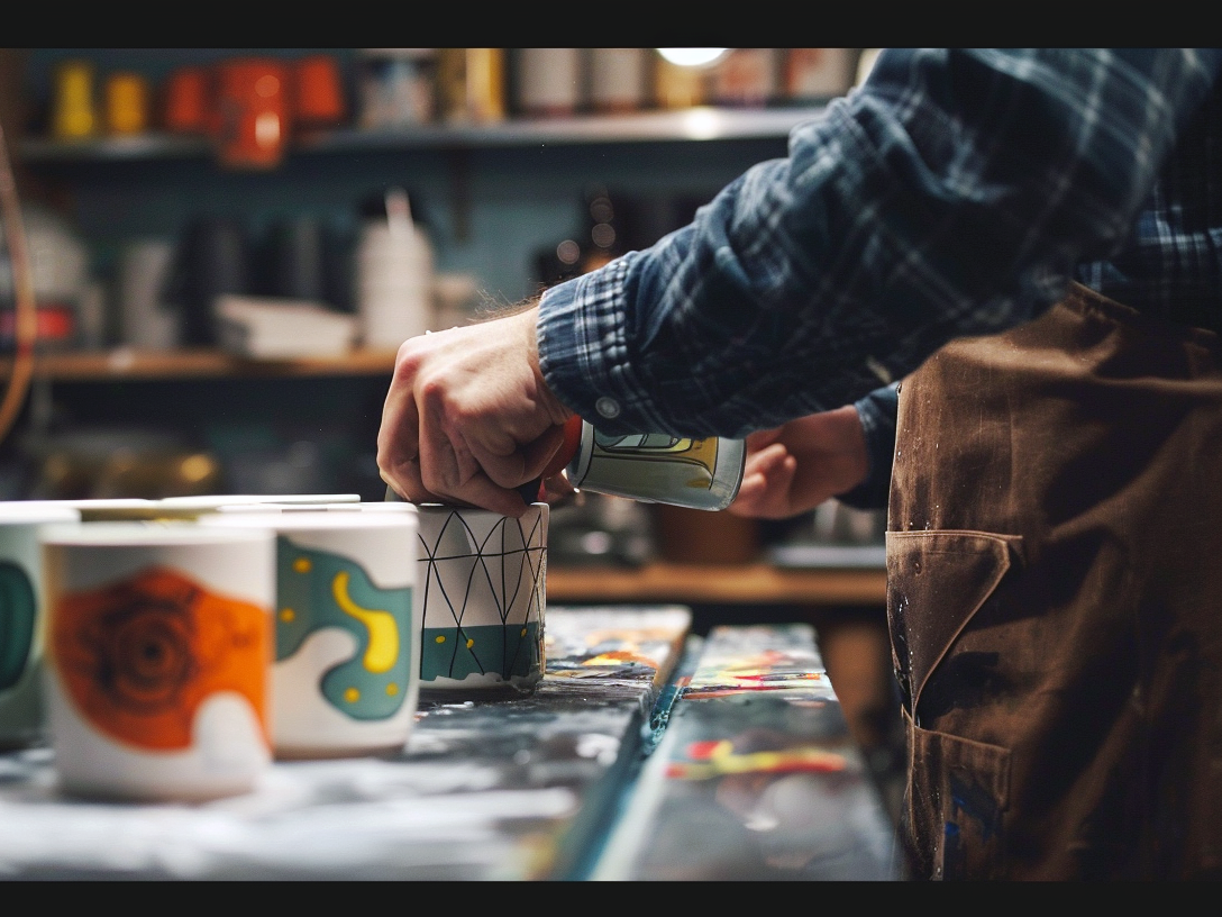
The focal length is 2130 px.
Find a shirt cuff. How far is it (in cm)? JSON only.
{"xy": [593, 351], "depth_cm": 99.7}
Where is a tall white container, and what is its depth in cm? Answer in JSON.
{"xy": [393, 277], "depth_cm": 256.1}
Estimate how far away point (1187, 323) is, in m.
1.056
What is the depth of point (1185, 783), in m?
1.041
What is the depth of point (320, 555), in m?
0.917
